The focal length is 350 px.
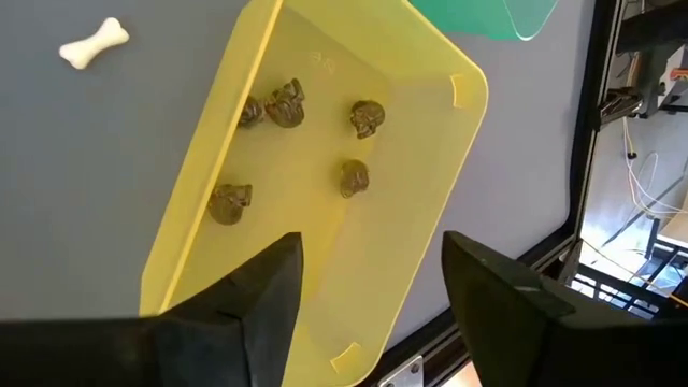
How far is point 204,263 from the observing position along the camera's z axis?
0.631 ft

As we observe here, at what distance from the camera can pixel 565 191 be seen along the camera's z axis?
0.43 meters

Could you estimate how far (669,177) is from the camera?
3.73 metres

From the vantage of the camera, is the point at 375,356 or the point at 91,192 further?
the point at 375,356

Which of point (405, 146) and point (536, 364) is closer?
point (536, 364)

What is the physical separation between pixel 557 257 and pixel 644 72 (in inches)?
125.10

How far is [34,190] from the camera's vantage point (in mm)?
143

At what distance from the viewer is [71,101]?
14.1 cm

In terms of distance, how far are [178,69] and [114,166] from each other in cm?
5.3

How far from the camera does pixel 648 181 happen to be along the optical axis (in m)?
3.42

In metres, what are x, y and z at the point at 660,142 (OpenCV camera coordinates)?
(3.028, -0.489, 3.305)

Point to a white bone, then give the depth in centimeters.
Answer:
(94, 44), 13.8 centimeters

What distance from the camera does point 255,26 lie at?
128 mm

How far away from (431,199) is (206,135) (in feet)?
0.39

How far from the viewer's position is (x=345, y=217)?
0.24m

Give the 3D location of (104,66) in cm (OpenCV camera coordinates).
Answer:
(-10.0, -5.3, 14.4)

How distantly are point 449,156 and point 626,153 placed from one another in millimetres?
3596
